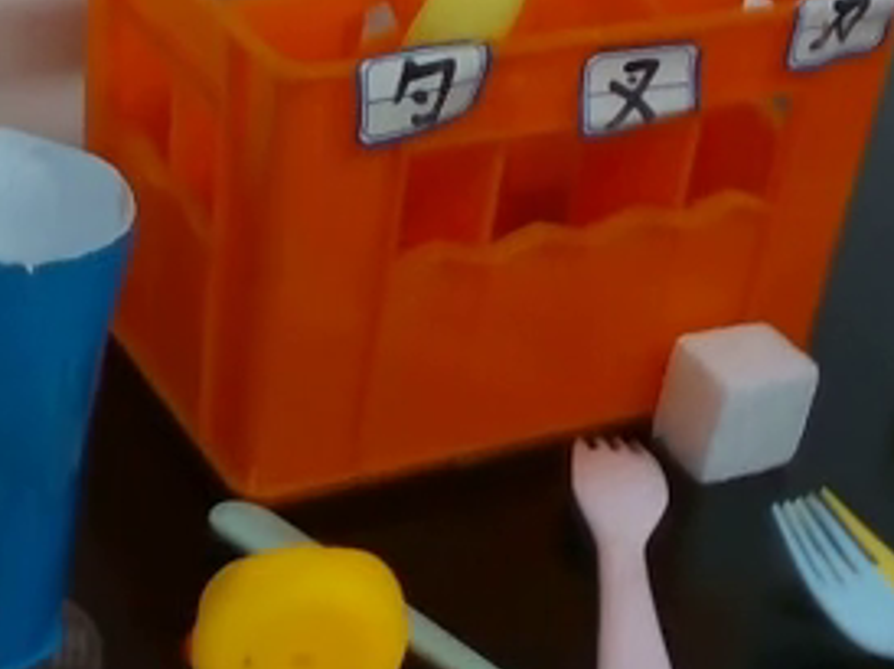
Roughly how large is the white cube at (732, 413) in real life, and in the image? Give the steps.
True size ≈ 4.8 cm
Edge pixels: (714, 481), (757, 324)
Size in pixels = √((757 − 714)² + (481 − 324)²) = 163 px
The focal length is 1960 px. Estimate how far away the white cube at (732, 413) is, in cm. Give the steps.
Depth = focal length × true size ÷ size in pixels = 1960 × 4.8 ÷ 163 = 57.7 cm
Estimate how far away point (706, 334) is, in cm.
57.5
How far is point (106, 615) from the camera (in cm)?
49.7
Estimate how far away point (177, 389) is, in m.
0.569
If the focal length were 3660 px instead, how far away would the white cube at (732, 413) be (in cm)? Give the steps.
Depth = focal length × true size ÷ size in pixels = 3660 × 4.8 ÷ 163 = 107.8 cm
